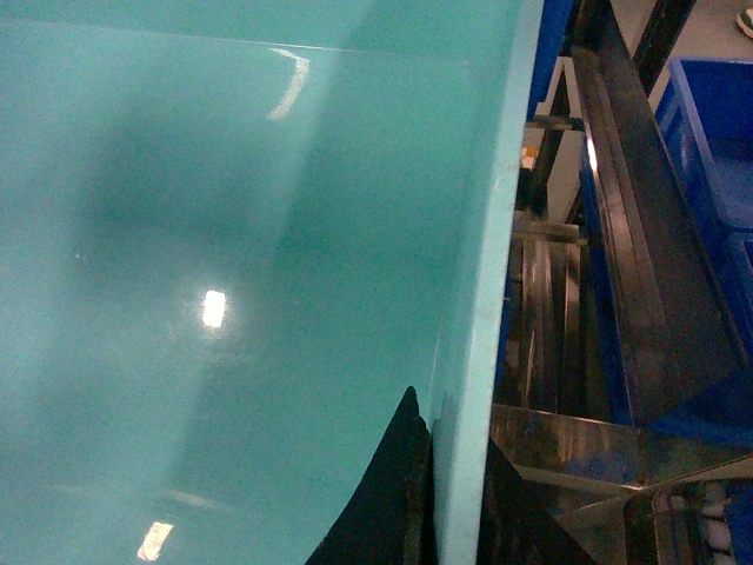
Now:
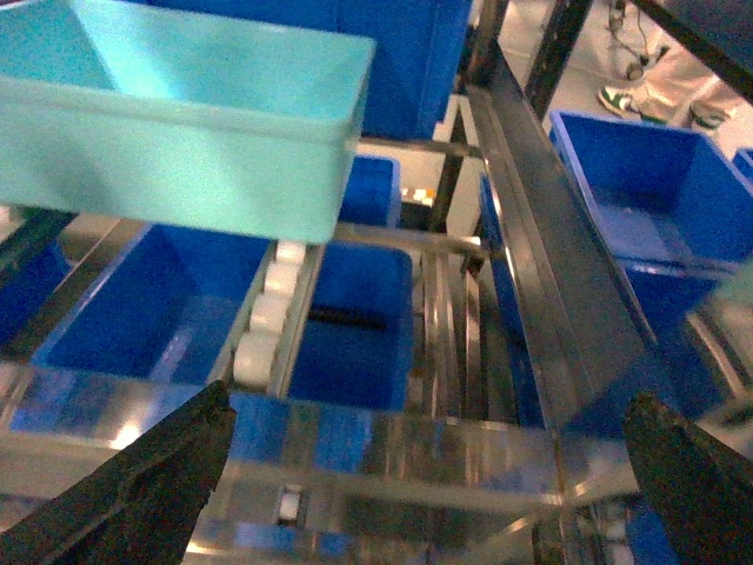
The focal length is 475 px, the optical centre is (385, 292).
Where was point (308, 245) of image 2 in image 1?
hidden
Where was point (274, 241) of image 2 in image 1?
hidden
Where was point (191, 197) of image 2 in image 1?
hidden
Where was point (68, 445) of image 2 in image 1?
hidden
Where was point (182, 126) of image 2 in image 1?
hidden
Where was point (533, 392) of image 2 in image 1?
[625, 383]
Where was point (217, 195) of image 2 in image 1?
hidden
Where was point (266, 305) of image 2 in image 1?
hidden
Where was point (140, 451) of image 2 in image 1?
on the gripper
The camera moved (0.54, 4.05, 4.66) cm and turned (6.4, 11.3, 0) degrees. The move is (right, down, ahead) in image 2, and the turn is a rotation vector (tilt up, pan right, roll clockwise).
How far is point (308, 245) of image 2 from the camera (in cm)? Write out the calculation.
In image 1: hidden, so can't triangulate
Depth ≈ 36.7 cm
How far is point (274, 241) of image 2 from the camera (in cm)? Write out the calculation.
In image 1: hidden, so can't triangulate
Depth ≈ 37.6 cm
